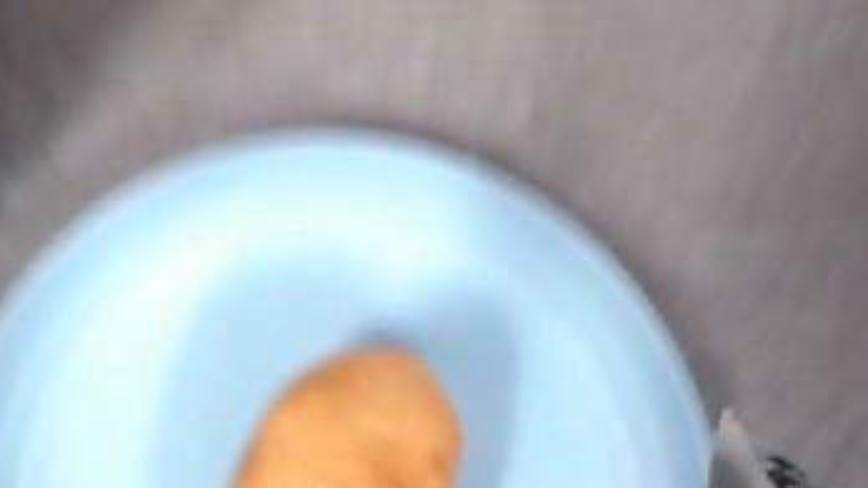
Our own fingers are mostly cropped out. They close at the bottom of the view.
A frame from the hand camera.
### What is the projected distance from the fingertips to the light-blue plate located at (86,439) along the approach direction? Answer in centimeters. Round it.
Around 15 cm.

### In this wrist-cam shot, is the light-blue plate right of the fingers?
No.

